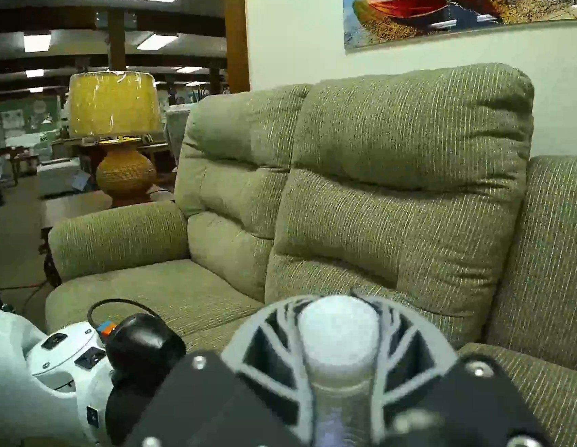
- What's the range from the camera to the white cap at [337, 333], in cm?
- 9.9 centimeters
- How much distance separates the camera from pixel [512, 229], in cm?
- 53.9 centimeters
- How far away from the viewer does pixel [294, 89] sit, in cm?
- 96.4 centimeters
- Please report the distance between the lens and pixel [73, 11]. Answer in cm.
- 368.0 centimeters
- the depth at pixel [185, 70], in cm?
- 502.7 centimeters
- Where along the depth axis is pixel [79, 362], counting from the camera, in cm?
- 23.9 centimeters
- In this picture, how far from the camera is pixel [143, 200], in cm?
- 159.2 centimeters
